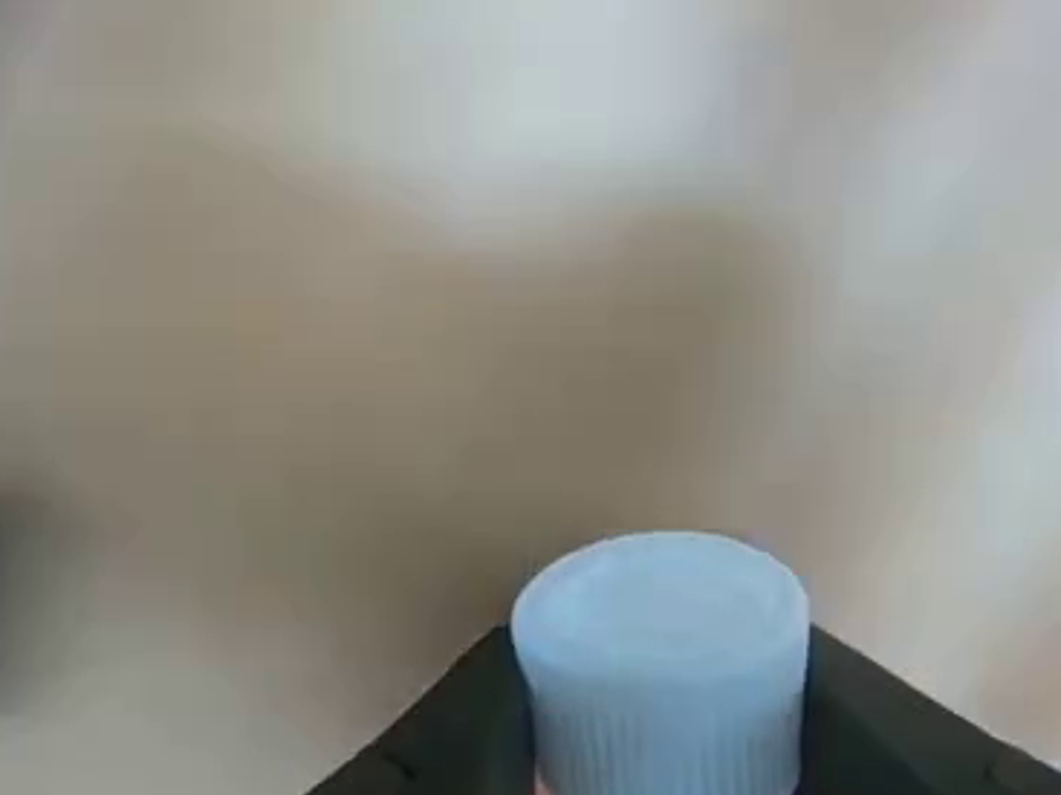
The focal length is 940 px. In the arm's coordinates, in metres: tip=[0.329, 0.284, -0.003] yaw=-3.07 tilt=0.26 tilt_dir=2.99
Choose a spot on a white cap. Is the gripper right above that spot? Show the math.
White cap: at (663, 669)
Spot straight below the gripper: (655, 657)
Offset right in the image ≈ -0.007 m
Offset up in the image ≈ 0.014 m
Image right, in the arm's axes = (cos(yaw), sin(yaw)) = (cos(-3.07), sin(-3.07)) = (-0.997, -0.072)
Image up, in the arm's axes = (-sin(yaw), cos(yaw)) = (0.072, -0.997)
Move = offset right · image right + offset up · image up = -0.007 · (-0.997, -0.072) + 0.014 · (0.072, -0.997) = (0.008, -0.013) m
Goal = tip + move = (0.329, 0.284) + (0.008, -0.013) = (0.337, 0.271) m
Length of the move = √(0.008² + (-0.013)²) = 0.015 m
Lined up (within 0.02 m)? 0.015 < 0.02, so yes
